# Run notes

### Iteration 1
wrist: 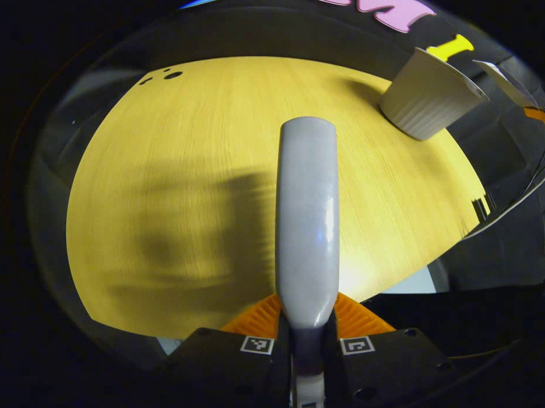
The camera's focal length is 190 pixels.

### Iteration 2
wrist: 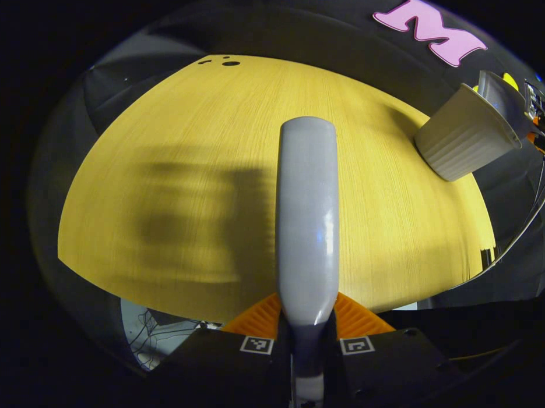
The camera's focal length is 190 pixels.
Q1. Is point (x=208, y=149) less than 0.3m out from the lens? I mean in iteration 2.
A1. Yes

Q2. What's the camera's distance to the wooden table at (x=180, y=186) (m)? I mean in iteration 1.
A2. 0.200m

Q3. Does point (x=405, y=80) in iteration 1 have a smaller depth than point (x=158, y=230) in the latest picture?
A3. No

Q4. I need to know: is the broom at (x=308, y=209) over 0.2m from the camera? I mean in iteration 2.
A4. No

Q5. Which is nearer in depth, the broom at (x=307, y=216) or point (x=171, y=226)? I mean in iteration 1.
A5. The broom at (x=307, y=216)

